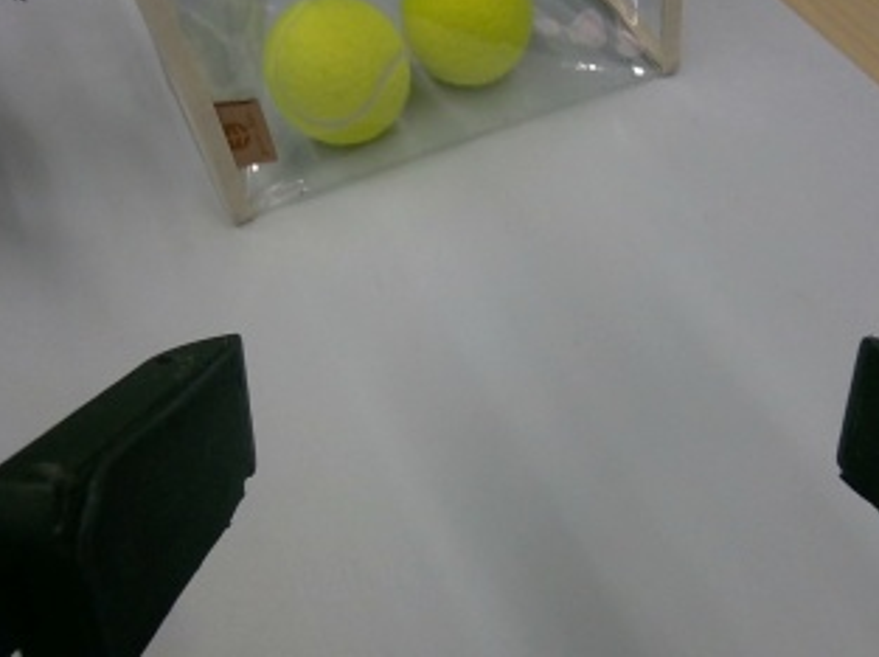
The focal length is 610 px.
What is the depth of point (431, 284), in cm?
27.4
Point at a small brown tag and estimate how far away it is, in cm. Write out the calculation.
Location: (242, 124)
Edge pixels: (236, 103), (257, 161)
Span in pixels = √((257 − 236)² + (161 − 103)²) = 62 px
True span ≈ 2.6 cm
Depth = focal length × true span / span in pixels = 610 × 2.6 / 62 = 25.6 cm
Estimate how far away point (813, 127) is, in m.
0.321
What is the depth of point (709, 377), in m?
0.256
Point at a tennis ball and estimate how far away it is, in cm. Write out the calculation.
Location: (335, 51)
Edge pixels: (265, 68), (408, 68)
Span in pixels = 408 − 265 = 143 px
True span ≈ 6.5 cm
Depth = focal length × true span / span in pixels = 610 × 6.5 / 143 = 27.7 cm
